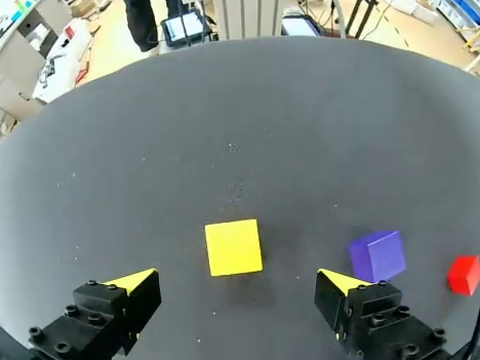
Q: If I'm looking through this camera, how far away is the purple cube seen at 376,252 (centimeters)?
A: The purple cube seen at 376,252 sits about 11.7cm away.
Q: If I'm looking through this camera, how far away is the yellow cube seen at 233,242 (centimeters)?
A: The yellow cube seen at 233,242 sits about 12.1cm away.
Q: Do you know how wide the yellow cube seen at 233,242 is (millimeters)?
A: Probably around 29mm.
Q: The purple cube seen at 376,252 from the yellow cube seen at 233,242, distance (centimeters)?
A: Somewhere around 9.2cm.
